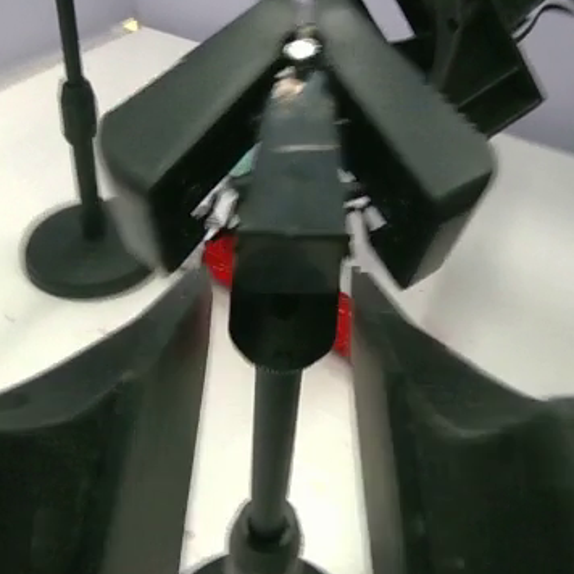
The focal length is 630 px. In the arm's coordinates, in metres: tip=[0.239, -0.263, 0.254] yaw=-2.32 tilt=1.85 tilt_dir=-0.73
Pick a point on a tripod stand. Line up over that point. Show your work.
Tripod stand: pixel (74, 253)
Where the gripper would land: (280, 288)
Offset right in the picture: about -0.152 m
Offset up in the picture: about 0.267 m
Picture right, in the arm's axes = (cos(yaw), sin(yaw)) = (cos(-2.32), sin(-2.32)) = (-0.681, -0.732)
Picture up, in the arm's axes = (-sin(yaw), cos(yaw)) = (0.732, -0.681)
Move = offset right * picture right + offset up * picture up = -0.152 * (-0.681, -0.732) + 0.267 * (0.732, -0.681) = (0.299, -0.071) m
Goal = tip + move = (0.239, -0.263) + (0.299, -0.071) = (0.538, -0.334) m
Distance to move = sqrt(0.299^2 + (-0.071)^2) = 0.307 m
Already lined up (within 0.02 m)? 0.307 >= 0.02, so no
